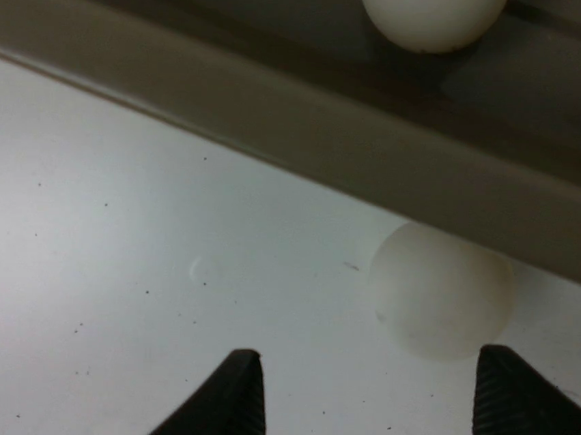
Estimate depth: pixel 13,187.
Approximately 7.7 in.

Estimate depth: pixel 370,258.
Approximately 7.1 in.

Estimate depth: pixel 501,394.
Approximately 3.8 in.

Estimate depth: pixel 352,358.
Approximately 7.2 in.

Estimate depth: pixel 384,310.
Approximately 6.4 in.

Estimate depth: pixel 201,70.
Approximately 3.7 in.

